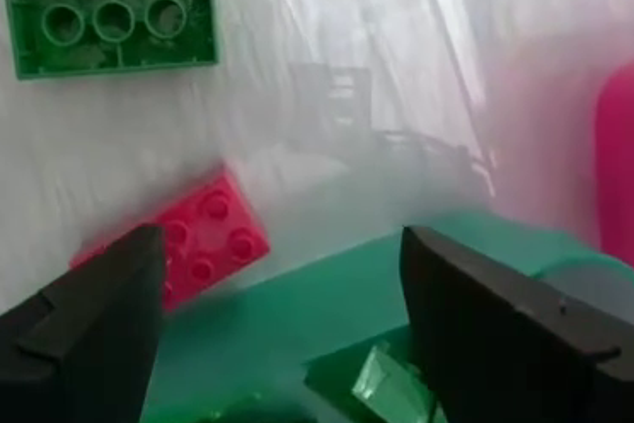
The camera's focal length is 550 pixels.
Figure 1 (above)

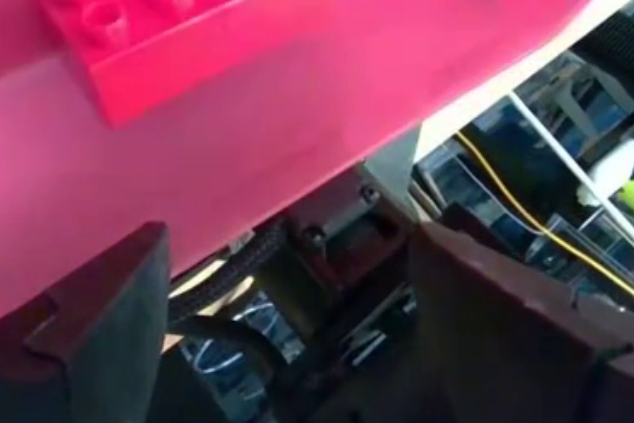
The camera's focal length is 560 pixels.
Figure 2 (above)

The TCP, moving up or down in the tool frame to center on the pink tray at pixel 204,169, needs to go 6 millimetres up.
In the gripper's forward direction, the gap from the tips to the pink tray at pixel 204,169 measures 24 millimetres.
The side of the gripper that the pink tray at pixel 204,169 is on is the left.
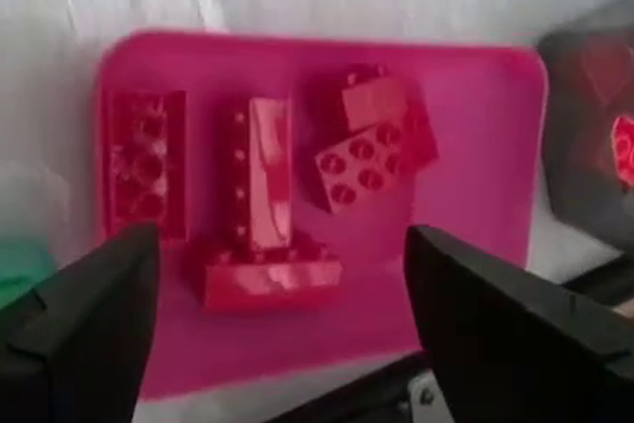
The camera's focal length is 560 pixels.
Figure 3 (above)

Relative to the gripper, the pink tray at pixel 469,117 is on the right.
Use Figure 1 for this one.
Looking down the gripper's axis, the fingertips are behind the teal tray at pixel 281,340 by 38 millimetres.
